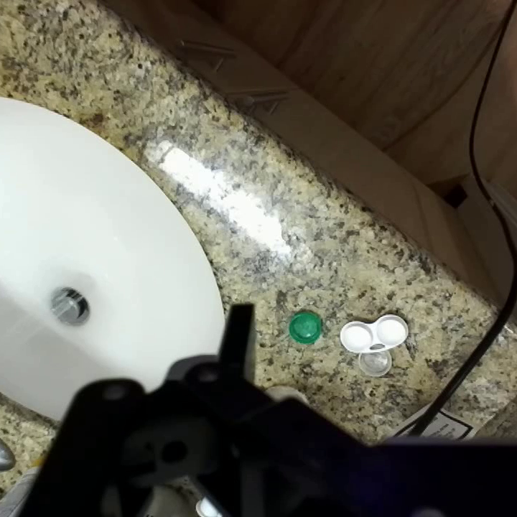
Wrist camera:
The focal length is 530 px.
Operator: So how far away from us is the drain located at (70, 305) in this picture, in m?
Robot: 0.545
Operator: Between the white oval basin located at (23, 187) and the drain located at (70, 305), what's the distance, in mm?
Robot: 126
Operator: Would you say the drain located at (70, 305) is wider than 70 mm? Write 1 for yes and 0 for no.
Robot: 0
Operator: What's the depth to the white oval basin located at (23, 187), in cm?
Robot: 51.9
